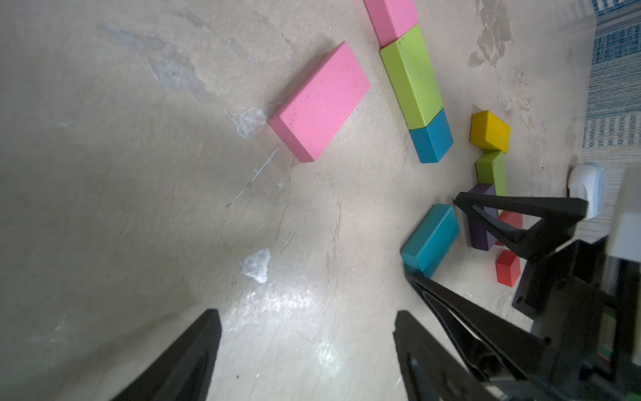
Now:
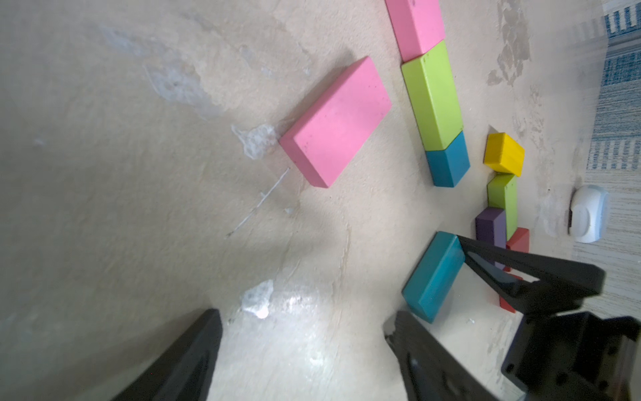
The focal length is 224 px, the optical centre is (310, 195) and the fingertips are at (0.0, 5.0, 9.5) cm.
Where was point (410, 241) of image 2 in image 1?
[400, 215]
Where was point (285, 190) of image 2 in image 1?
[276, 167]
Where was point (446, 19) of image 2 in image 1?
[422, 5]
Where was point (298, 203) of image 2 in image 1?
[289, 178]
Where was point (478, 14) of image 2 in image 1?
[454, 0]
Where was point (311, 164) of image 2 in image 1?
[297, 140]
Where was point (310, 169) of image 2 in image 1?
[297, 144]
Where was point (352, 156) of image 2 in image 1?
[335, 133]
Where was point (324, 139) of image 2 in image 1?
[307, 117]
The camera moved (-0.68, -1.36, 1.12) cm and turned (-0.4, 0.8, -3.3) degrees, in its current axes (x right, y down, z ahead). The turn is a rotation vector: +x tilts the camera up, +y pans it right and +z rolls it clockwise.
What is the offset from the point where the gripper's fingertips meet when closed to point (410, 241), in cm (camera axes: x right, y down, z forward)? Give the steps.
Same point in image 1: (400, 215)
Lens distortion: small, but non-square pixels can throw off triangulation
Depth ≈ 16.0 cm
Right of the camera ≈ 7.2 cm
Down from the camera ≈ 3.1 cm
Offset = (right, down, depth) - fingertips = (7.2, 3.1, 16.0) - (0.0, 5.0, 9.5) = (7.2, -1.9, 6.5) cm
If I closed now, would that point be between the fingertips? no
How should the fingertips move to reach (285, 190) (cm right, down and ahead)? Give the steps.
Same point in image 1: (276, 167)
Lens distortion: small
With the camera's turn undone = (276, 167) rotated by (0.4, -0.8, 3.3) degrees = (274, 163)
Parallax in y = 163 - 190 = -27 px
Pixels from centre = 163 - 195 = -32 px
Depth = (focal length * move down - pixels from centre * move ahead) / parallax = (224 * (-1.36) - (-32) * 1.12) / (-27) = (-304.64 - (-35.84)) / (-27) = -268.8 / (-27) = 10.0 cm
Right of the camera = (x - centre x) * depth / focal length = (285 - 310) * 10.0 / 224 = -1.1 cm
Down from the camera = (y - centre y) * depth / focal length = (190 - 195) * 10.0 / 224 = -0.2 cm
Offset = (right, down, depth) - fingertips = (-1.1, -0.2, 10.0) - (0.0, 5.0, 9.5) = (-1.1, -5.2, 0.5) cm
If I closed now, would that point be between the fingertips? no
